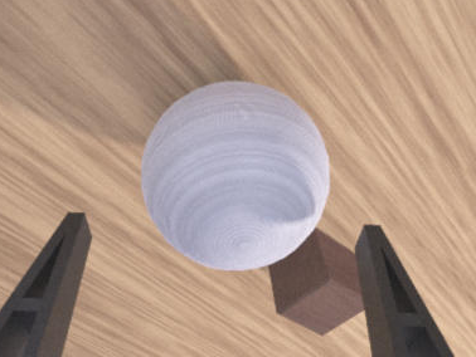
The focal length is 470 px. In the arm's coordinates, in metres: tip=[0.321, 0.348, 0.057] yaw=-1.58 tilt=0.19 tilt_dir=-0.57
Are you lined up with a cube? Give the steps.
Cube: pixel (317, 284)
Spot straight below the gripper: (214, 120)
Offset right in the picture ≈ 0.041 m
Offset up in the picture ≈ -0.060 m
Picture right, in the arm's axes = (cos(yaw), sin(yaw)) = (cos(-1.58), sin(-1.58)) = (-0.009, -1.000)
Picture up, in the arm's axes = (-sin(yaw), cos(yaw)) = (1.000, -0.009)
Move = offset right × picture right + offset up × picture up = 0.041 × (-0.009, -1.000) + (-0.060) × (1.000, -0.009) = (-0.060, -0.040) m
Goal = tip + move = (0.321, 0.348) + (-0.060, -0.040) = (0.261, 0.308) m
Length of the move = √((-0.060)² + (-0.040)²) = 0.072 m
Lined up (within 0.02 m)? 0.072 ≥ 0.02, so no
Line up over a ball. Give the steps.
Ball: pixel (234, 175)
Spot straight below the gripper: (214, 120)
Offset right in the picture ≈ 0.003 m
Offset up in the picture ≈ 0.017 m (as if seen from straight overhead; perspective puts the point's pixel below the landing spot)
Picture right, in the arm's axes = (cos(yaw), sin(yaw)) = (cos(-1.58), sin(-1.58)) = (-0.009, -1.000)
Picture up, in the arm's axes = (-sin(yaw), cos(yaw)) = (1.000, -0.009)
Move = offset right × picture right + offset up × picture up = 0.003 × (-0.009, -1.000) + 0.017 × (1.000, -0.009) = (0.017, -0.003) m
Goal = tip + move = (0.321, 0.348) + (0.017, -0.003) = (0.338, 0.345) m
Length of the move = √(0.017² + (-0.003)²) = 0.017 m
Lined up before moving (within 0.02 m)? 0.017 < 0.02, so yes
